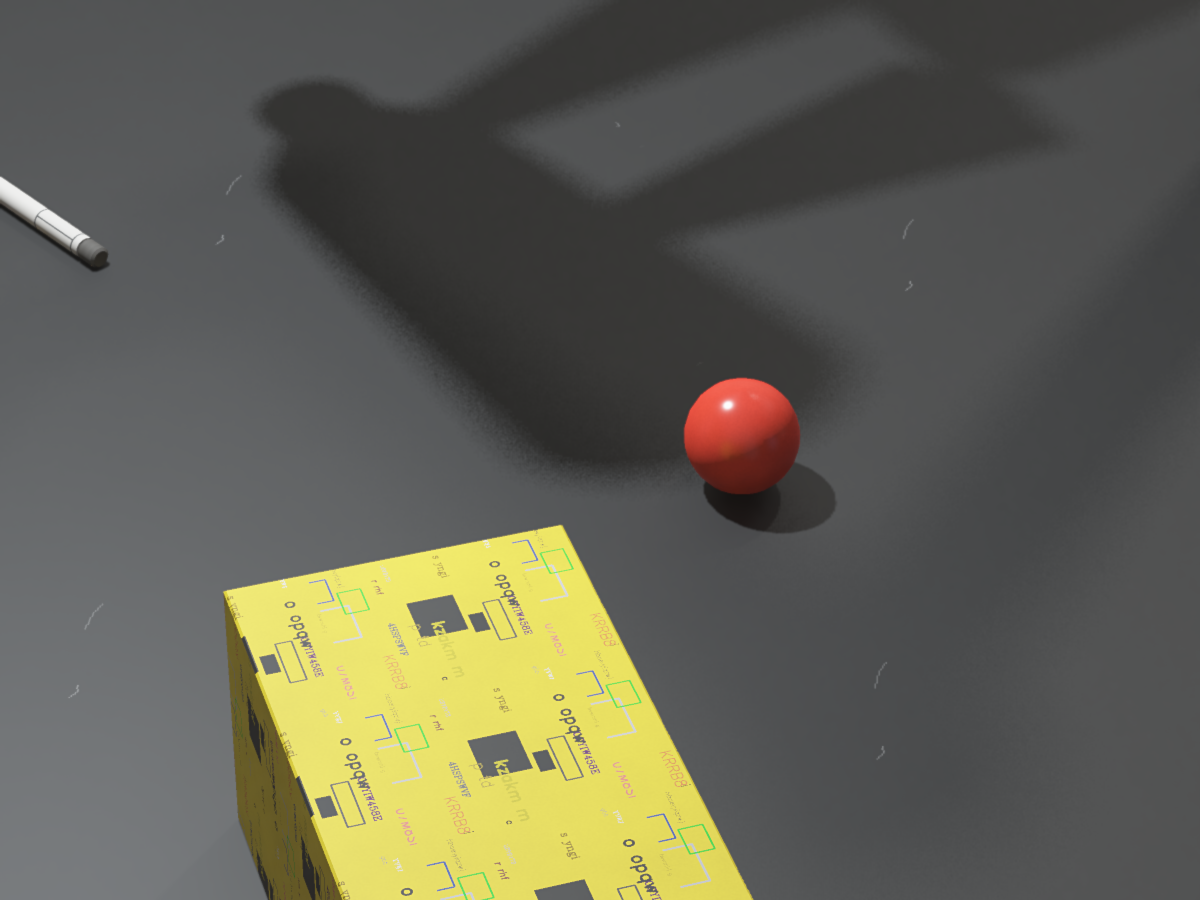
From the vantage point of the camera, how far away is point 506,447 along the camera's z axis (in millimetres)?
1400

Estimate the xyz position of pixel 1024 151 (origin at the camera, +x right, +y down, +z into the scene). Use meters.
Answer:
(0.179, -0.126, 1.567)

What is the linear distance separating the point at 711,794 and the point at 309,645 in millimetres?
168

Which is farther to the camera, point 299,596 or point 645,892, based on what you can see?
point 299,596

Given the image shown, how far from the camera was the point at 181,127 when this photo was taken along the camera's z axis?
5.164 ft

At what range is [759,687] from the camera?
1.293 meters

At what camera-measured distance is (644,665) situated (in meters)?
1.301

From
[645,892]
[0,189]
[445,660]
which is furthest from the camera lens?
[0,189]

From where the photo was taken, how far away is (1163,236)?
4.978 feet

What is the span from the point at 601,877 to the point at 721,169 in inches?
21.16

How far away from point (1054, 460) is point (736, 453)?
13.0cm

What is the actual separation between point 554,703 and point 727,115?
50.7 cm

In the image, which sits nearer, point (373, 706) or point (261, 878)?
point (373, 706)

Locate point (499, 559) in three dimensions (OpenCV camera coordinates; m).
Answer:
(-0.032, 0.035, 1.190)

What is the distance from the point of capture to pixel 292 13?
5.410 ft

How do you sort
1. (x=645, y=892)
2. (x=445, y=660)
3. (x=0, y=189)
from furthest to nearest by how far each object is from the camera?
(x=0, y=189) → (x=445, y=660) → (x=645, y=892)

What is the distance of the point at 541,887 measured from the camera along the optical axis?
1072 millimetres

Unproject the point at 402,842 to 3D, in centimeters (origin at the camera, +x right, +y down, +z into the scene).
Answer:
(-5.8, 11.5, 108.6)

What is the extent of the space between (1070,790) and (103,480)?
38.1 cm

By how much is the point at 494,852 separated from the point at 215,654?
248 millimetres

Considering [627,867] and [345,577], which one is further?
[345,577]

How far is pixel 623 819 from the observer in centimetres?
109.5

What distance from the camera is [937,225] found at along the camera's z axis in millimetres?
1522
